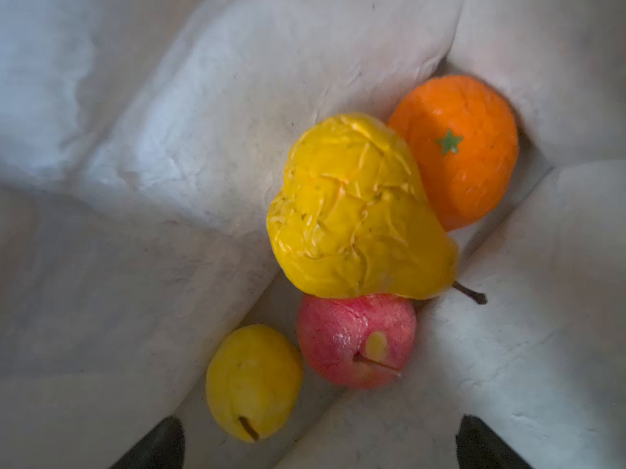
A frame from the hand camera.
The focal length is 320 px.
Q: To switch this shot from landscape to portrait, suppose you rotate it a quarter turn to the right, clockwise. Would the lemon then sit above or below the pear?
A: above
Q: If the apple's image x-coordinate (increasing rightward) were mistakenly reported using the lemon's, would the value be too small or too large?
A: too small
Q: Viewing this photo on a small screen that starts at the top and scrolls down, which of the pear or the lemon comes into view last?
A: the lemon
Q: If the pear and the lemon swapped places, would the pear look bigger to the camera afterward?
A: no
